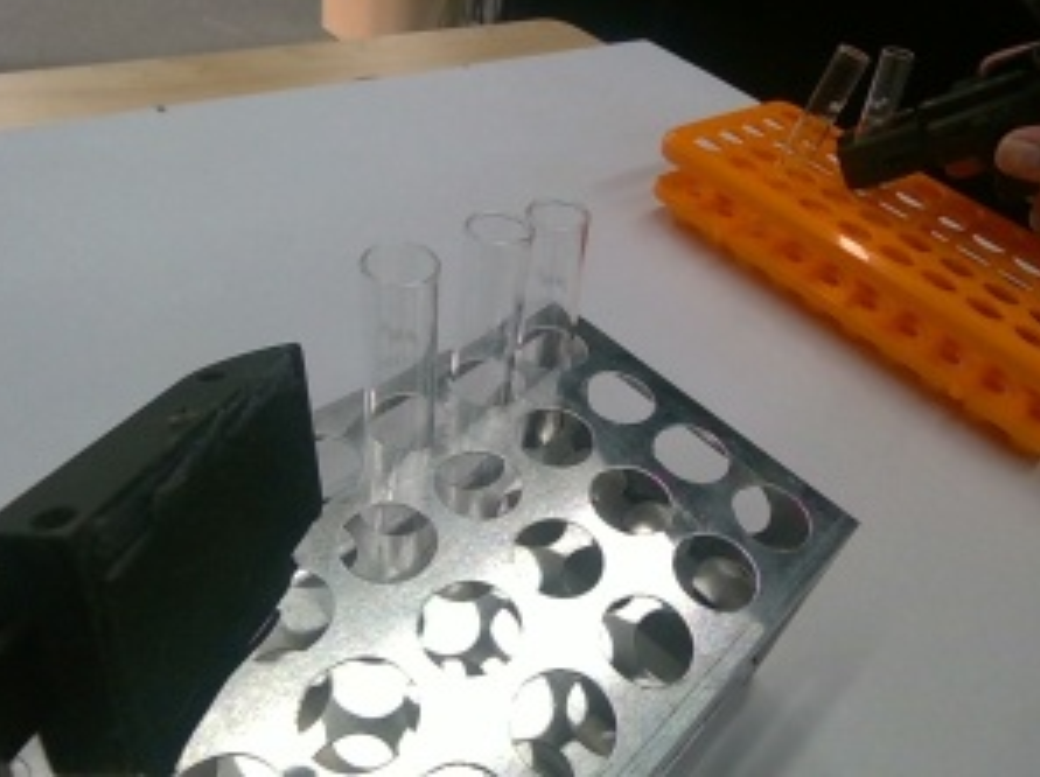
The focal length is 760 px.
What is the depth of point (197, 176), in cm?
35.0
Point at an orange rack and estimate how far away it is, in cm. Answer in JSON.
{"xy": [936, 281], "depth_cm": 34.3}
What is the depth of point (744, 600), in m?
0.158
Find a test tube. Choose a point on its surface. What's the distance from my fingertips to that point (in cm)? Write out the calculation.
Where the fingertips would meet: pixel (676, 370), depth ≈ 11.2 cm
Test tube: pixel (400, 264), depth ≈ 15.0 cm
Forward = object depth - fingertip depth = 15.0 - 11.2 = 3.8 cm
Right of the fingertips ≈ -5.1 cm
Down from the fingertips ≈ -2.0 cm
Total distance = √(forward² + right² + down²) = √(3.8² + (-5.1)² + (-2.0)²) = 6.7 cm
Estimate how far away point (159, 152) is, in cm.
35.8
